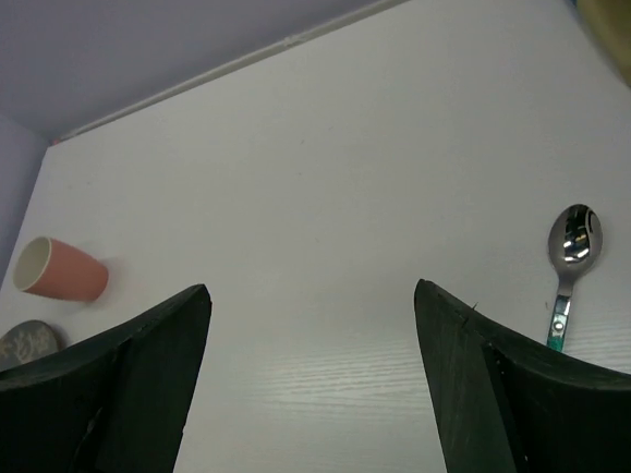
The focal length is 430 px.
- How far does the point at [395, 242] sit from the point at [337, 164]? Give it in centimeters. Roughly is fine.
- 14 cm
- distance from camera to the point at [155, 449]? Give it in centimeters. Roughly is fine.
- 10 cm
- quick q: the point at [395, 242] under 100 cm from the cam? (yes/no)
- yes
